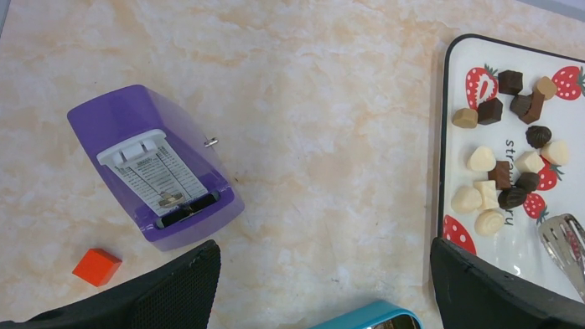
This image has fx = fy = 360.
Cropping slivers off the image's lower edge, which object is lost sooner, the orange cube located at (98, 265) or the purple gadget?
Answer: the orange cube
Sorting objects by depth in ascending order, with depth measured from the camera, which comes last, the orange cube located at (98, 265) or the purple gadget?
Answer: the orange cube
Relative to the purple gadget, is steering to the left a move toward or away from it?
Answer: toward
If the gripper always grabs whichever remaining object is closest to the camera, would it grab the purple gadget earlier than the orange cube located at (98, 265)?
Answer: yes
